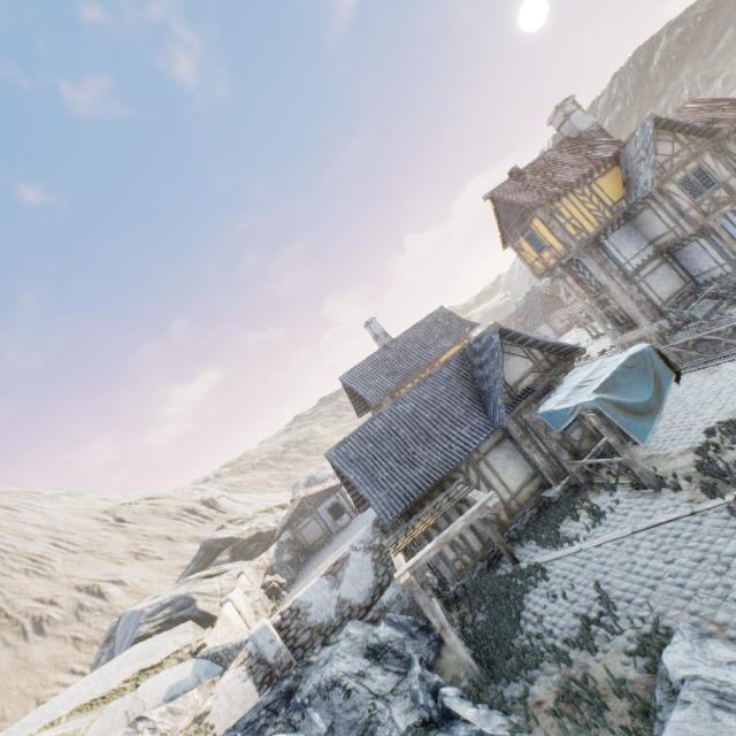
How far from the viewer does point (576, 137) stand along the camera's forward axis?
23.4 meters

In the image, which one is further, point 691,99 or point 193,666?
point 691,99

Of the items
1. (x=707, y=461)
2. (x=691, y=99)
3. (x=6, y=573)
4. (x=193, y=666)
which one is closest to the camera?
(x=707, y=461)

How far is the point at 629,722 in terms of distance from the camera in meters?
5.99

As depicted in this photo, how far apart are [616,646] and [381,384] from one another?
59.6 feet

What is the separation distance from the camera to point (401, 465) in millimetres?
13438

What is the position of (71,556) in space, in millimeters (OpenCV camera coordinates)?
(-45490, 28884, 56531)

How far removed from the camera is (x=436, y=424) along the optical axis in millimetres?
14414

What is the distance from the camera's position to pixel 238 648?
1314 centimetres

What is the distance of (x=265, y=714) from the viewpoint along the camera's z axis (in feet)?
30.8

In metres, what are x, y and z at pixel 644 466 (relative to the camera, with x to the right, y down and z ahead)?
(7.87, 2.80, 10.47)

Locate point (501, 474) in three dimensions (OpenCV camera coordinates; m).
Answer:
(4.94, 3.92, 13.56)

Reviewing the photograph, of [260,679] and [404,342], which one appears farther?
[404,342]

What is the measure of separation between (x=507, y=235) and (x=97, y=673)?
34005mm

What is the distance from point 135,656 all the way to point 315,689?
17.6 m

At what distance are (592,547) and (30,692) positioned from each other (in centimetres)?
5442

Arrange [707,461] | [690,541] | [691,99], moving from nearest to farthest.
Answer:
[690,541]
[707,461]
[691,99]

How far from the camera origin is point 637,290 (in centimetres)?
2067

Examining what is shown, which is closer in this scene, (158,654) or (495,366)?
(495,366)

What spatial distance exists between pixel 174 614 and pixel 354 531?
527 inches

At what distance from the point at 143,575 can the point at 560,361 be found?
6242 centimetres

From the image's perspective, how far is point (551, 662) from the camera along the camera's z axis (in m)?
7.86

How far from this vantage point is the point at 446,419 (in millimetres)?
14531
